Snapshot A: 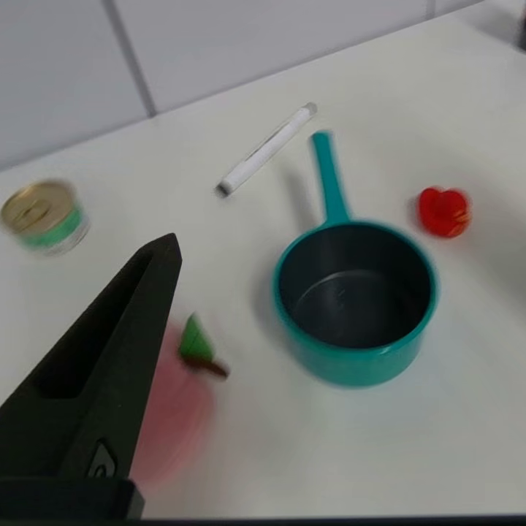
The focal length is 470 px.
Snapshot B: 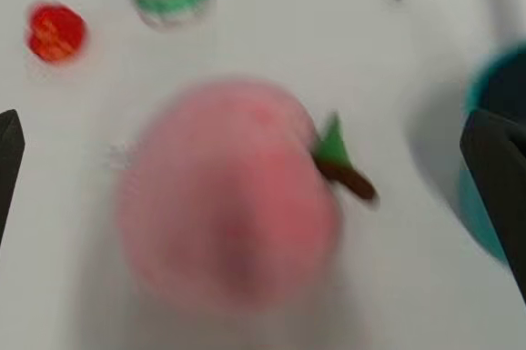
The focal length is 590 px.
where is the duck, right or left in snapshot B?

left

